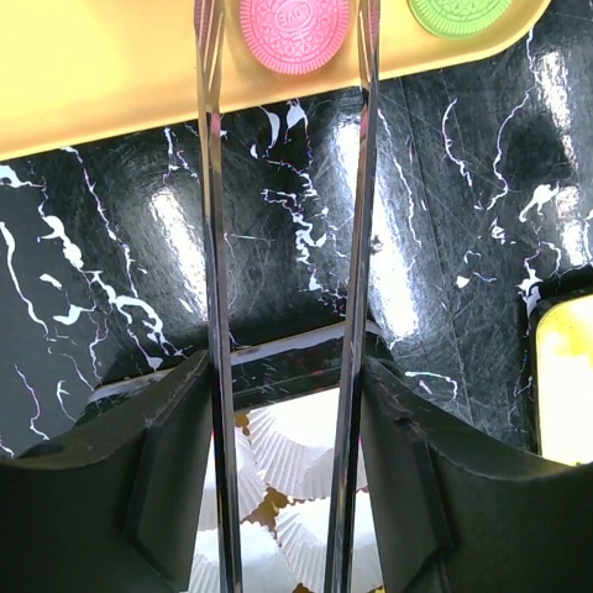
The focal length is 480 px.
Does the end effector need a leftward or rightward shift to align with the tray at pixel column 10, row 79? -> Left.
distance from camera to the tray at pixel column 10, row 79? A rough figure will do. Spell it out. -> Two hundred six millimetres.
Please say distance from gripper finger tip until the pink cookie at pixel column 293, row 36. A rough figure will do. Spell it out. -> One hundred thirty-six millimetres.
